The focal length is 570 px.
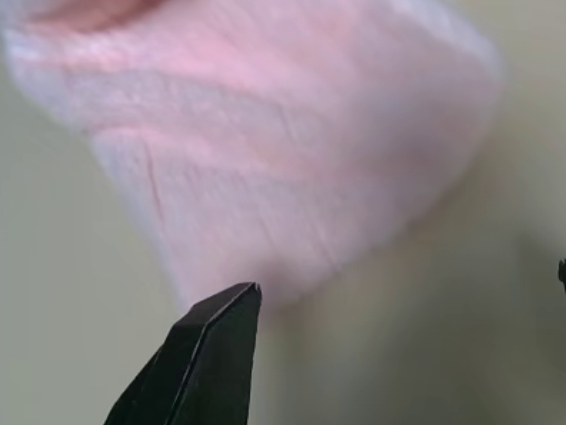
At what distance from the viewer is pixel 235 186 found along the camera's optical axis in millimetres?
187

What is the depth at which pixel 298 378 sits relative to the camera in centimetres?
16.1

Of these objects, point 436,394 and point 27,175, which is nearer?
point 436,394

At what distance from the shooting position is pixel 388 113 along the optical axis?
0.585ft

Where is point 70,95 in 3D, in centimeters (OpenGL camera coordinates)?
(-8.0, 4.4, -22.6)

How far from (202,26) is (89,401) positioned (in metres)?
0.13

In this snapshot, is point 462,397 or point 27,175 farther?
point 27,175

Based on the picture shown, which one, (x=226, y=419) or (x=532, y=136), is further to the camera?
(x=532, y=136)

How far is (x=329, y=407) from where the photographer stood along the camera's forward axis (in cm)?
15.4

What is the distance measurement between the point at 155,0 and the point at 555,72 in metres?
0.14

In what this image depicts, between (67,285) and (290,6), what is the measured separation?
0.400 ft

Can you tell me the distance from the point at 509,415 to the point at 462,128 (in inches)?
3.42

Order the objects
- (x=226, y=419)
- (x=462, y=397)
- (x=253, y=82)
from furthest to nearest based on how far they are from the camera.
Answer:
(x=253, y=82)
(x=462, y=397)
(x=226, y=419)

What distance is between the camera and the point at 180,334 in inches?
3.94

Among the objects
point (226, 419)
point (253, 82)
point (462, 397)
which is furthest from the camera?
point (253, 82)

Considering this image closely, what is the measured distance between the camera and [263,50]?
196 mm

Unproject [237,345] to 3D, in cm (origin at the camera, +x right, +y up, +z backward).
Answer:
(-0.9, -2.6, -11.2)

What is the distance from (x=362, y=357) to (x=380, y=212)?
43mm

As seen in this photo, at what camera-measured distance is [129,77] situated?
21.2cm

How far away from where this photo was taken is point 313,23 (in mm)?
189

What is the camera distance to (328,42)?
188 mm

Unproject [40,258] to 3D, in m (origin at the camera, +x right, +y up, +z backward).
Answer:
(-0.087, -0.017, -0.212)

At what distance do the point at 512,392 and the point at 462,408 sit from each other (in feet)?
0.04
